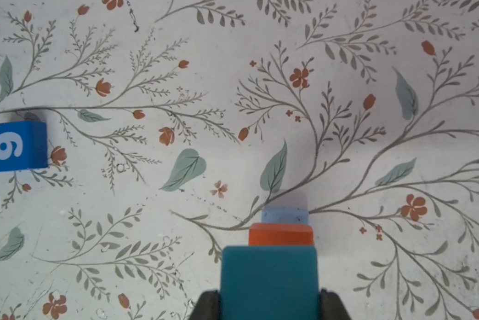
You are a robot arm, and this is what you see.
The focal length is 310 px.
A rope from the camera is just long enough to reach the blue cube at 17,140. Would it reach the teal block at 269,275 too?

yes

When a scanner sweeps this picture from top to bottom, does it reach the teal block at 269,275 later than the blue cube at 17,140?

yes

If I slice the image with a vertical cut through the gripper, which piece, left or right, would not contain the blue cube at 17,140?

right

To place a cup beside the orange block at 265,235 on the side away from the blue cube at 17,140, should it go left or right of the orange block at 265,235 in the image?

right

